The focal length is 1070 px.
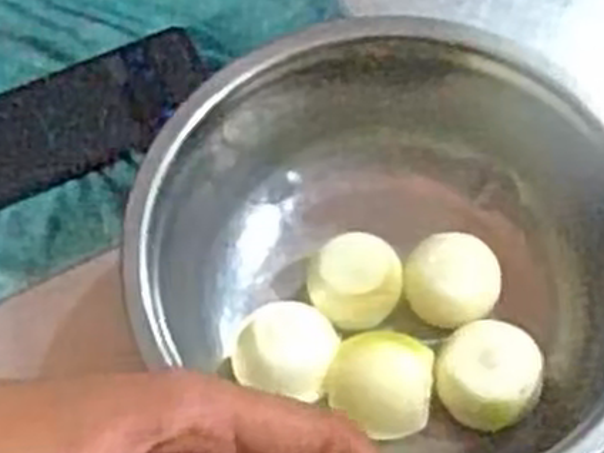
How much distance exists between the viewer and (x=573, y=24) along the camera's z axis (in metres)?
0.760

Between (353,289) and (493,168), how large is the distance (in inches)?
4.97

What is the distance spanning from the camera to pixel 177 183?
0.581 m

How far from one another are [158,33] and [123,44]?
2.5 centimetres

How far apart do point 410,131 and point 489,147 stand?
49 mm

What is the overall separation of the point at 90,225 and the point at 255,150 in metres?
0.112

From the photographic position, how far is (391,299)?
0.606m

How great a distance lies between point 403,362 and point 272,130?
0.548ft

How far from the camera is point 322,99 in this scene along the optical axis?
2.107 ft

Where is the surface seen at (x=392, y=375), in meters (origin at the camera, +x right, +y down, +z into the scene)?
(0.049, 0.080, 0.578)

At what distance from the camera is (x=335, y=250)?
0.612 m

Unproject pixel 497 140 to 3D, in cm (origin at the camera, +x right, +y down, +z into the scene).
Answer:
(11.9, -5.2, 64.7)

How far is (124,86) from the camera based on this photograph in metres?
0.707

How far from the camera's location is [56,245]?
666mm

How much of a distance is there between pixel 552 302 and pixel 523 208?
6.5cm

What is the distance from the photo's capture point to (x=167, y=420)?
31.9 cm

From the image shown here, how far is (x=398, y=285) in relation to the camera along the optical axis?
607 mm

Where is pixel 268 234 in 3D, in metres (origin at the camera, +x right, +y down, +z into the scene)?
(-0.020, 0.005, 0.658)
